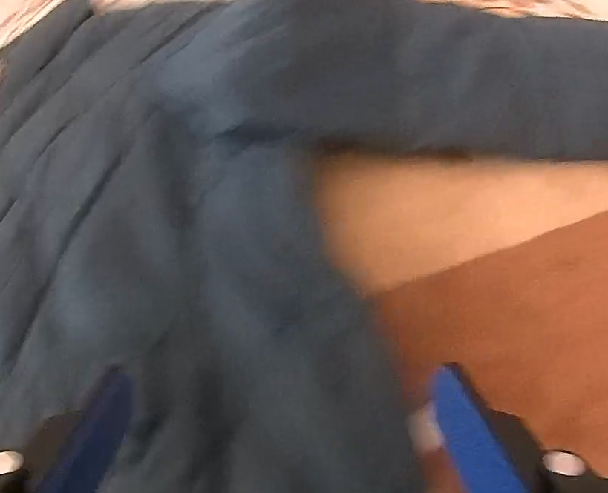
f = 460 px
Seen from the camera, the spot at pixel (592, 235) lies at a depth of 20.7 cm.
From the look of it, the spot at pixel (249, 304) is 19.3 cm from the camera.
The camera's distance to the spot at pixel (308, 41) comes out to 26.6 cm.
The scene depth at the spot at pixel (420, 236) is 22.4 cm.
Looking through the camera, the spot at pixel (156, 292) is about 21.2 cm away.
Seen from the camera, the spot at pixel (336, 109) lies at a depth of 24.6 cm.
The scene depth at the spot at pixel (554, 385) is 17.3 cm.
